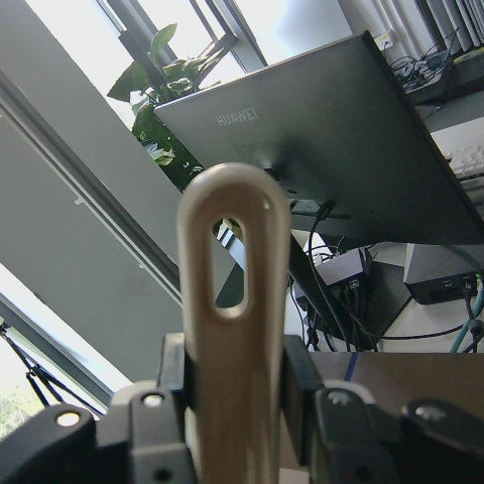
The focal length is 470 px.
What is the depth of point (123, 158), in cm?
204.3
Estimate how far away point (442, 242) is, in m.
0.628
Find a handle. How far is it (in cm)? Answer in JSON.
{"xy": [234, 343], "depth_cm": 13.5}
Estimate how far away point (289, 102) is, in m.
0.584
